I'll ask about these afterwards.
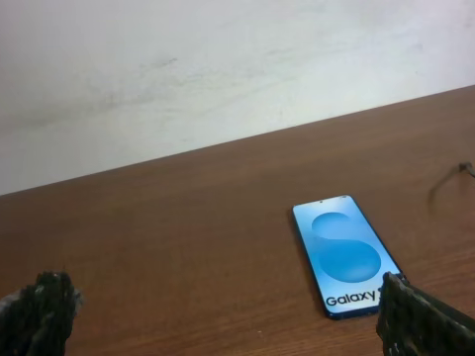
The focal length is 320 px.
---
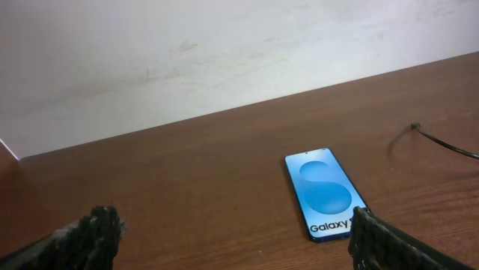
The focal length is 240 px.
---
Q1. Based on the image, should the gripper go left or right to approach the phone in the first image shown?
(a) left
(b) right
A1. (b)

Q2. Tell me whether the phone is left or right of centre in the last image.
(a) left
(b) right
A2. (b)

